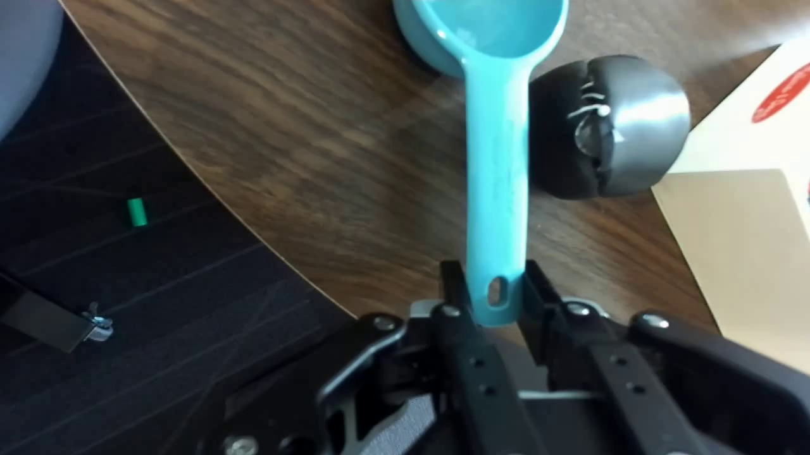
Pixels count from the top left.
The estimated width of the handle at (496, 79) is 0.02 m.
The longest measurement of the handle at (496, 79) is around 0.08 m.
